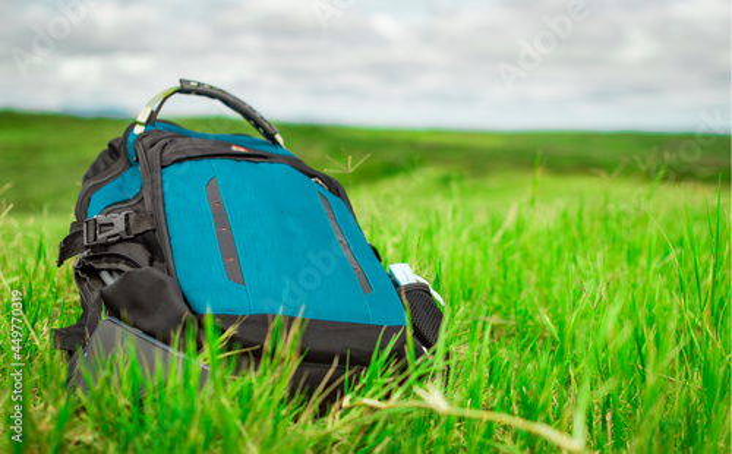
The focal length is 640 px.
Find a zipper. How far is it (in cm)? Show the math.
Position in the image: (346, 246)
Endpoints: (318, 192), (368, 293)
Apparent size = √((368 − 318)² + (293 − 192)²) = 113 px
Real size ≈ 12.9 cm
Depth = focal length × real size / apparent size = 640 × 12.9 / 113 = 73.1 cm
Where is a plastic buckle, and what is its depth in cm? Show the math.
Position in the image: (106, 229)
Endpoints: (84, 236), (128, 221)
Apparent size = √((128 − 84)² + (236 − 221)²) = 46 px
Real size ≈ 5.3 cm
Depth = focal length × real size / apparent size = 640 × 5.3 / 46 = 73.7 cm
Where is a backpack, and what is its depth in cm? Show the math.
Position in the image: (236, 246)
Endpoints: (84, 188), (438, 325)
Apparent size = √((438 − 84)² + (325 − 188)²) = 380 px
Real size ≈ 43.0 cm
Depth = focal length × real size / apparent size = 640 × 43.0 / 380 = 72.4 cm
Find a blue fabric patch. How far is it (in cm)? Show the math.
Position in the image: (271, 245)
Endpoints: (163, 192), (403, 312)
Apparent size = √((403 − 163)² + (312 − 192)²) = 268 px
Real size ≈ 29.8 cm
Depth = focal length × real size / apparent size = 640 × 29.8 / 268 = 71.2 cm
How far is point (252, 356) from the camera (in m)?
0.596
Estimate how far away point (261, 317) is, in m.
0.617
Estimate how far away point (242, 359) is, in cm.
59.1
